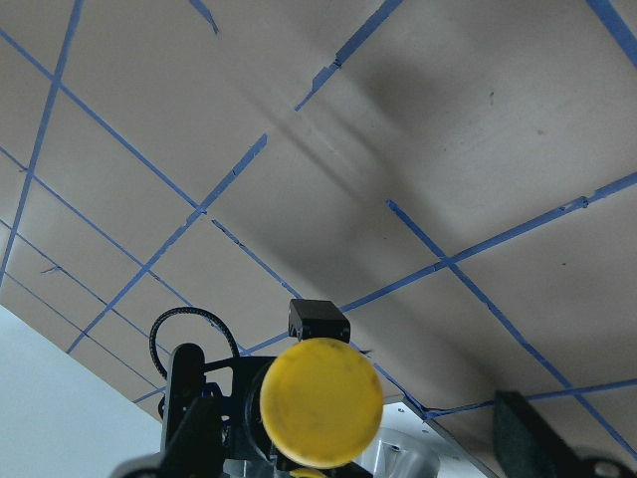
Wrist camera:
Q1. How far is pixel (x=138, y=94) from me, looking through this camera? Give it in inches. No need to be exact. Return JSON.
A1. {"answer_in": 21}

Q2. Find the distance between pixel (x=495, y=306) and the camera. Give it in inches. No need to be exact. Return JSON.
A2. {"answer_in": 21}

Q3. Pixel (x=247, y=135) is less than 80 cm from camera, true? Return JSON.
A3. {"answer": true}

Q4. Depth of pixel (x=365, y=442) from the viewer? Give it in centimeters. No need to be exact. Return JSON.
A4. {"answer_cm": 15}

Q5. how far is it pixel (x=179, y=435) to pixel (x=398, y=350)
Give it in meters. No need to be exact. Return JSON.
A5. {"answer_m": 0.58}

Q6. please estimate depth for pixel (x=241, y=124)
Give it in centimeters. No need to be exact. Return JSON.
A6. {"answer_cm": 51}

